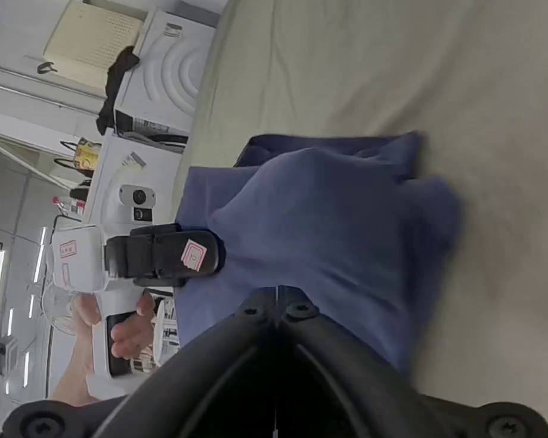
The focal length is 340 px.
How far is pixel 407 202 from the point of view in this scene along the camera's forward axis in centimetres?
15.1

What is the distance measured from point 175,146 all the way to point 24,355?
7.278 m

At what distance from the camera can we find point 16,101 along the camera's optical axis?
5.798 ft

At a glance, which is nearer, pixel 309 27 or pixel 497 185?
pixel 497 185

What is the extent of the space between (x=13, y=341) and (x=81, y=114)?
6.486m

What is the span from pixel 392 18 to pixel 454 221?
0.142m

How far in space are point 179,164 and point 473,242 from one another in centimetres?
131.2

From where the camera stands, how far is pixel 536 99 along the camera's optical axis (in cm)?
9.9

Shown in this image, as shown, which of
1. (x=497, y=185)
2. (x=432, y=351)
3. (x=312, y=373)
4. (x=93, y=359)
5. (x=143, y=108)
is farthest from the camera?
(x=143, y=108)

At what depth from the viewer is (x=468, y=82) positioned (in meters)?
0.131

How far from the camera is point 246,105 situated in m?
0.508

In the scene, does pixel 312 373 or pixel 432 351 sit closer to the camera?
pixel 312 373

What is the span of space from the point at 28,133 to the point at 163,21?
1531 mm

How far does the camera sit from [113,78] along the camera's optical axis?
4.264 feet

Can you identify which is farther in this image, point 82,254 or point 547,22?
point 82,254

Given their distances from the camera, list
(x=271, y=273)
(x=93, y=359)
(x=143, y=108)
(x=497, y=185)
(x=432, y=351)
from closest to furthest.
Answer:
(x=497, y=185) < (x=432, y=351) < (x=271, y=273) < (x=93, y=359) < (x=143, y=108)

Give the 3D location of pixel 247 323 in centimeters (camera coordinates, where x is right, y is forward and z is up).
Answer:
(-0.7, 9.3, -3.0)

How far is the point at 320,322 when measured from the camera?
9.3 cm

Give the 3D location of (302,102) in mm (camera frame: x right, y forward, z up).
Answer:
(27, 309, 111)

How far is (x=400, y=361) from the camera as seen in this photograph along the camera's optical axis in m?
0.146

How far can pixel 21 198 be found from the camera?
572.4 cm

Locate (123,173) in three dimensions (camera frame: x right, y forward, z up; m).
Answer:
(-0.594, 1.243, 0.160)

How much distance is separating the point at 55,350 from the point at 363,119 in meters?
7.933
